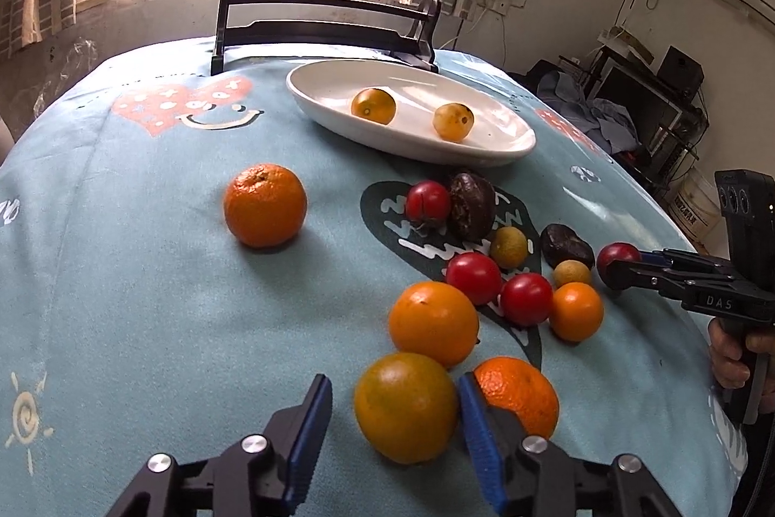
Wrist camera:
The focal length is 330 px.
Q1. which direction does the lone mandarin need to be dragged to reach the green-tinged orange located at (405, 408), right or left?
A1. right

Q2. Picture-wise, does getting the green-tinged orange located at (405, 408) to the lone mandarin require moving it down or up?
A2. up

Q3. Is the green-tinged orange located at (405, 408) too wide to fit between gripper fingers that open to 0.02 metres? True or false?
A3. True

